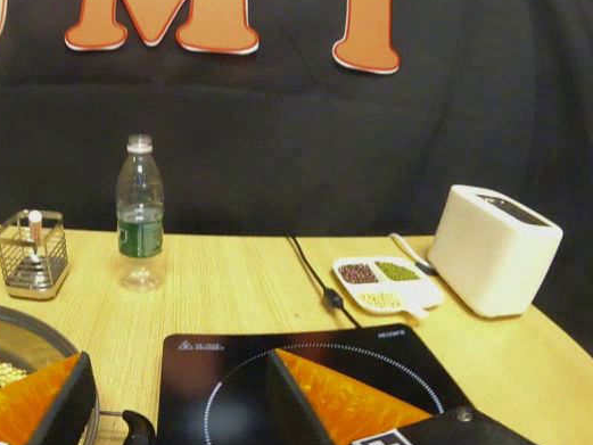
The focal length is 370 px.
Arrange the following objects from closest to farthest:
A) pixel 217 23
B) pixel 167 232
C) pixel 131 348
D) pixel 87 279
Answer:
1. pixel 131 348
2. pixel 87 279
3. pixel 217 23
4. pixel 167 232

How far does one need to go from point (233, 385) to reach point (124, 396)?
0.104m

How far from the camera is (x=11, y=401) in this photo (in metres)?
0.081

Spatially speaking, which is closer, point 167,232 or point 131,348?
point 131,348

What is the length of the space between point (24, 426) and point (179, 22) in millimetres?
653

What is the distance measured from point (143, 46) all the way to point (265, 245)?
0.453m

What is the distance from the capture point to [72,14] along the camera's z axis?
43.8 centimetres

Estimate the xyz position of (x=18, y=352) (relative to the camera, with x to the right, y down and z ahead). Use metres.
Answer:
(-0.241, 0.146, 0.241)

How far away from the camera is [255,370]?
0.289 metres

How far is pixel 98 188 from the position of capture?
586 millimetres

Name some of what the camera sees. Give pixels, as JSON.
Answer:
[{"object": "cable", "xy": [327, 293]}]

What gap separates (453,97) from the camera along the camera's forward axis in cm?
74.1

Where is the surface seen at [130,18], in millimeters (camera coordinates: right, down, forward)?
(-257, -403, 483)

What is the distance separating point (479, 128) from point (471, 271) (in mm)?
490

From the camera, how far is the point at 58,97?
493 millimetres

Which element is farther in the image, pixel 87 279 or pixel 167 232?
pixel 167 232

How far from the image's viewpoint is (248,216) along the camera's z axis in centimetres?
70.0

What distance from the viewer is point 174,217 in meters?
0.655
